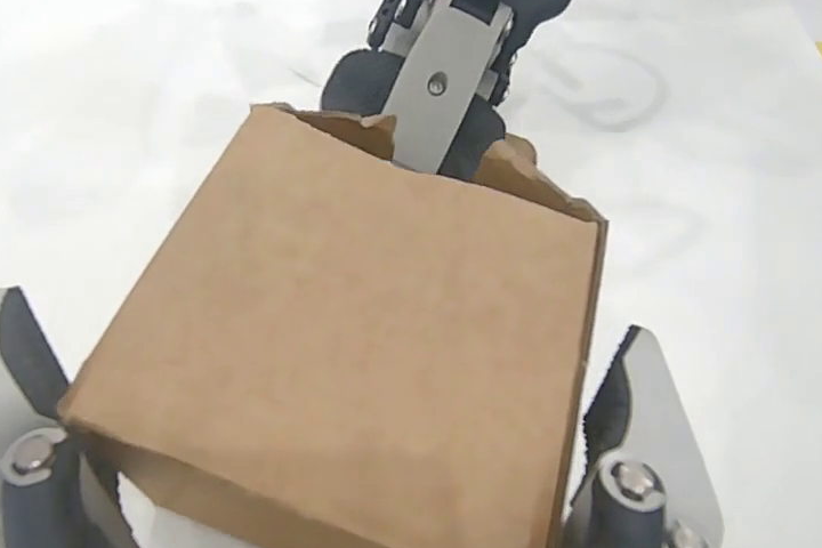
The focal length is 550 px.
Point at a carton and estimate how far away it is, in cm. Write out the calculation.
Position in the image: (355, 379)
Endpoints: (157, 250), (578, 418)
Span in pixels = √((578 − 157)² + (418 − 250)²) = 453 px
Actual span ≈ 8.0 cm
Depth = focal length × actual span ÷ span in pixels = 550 × 8.0 ÷ 453 = 9.7 cm
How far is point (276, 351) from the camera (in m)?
0.090
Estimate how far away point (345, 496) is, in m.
0.080
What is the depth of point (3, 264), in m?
0.186
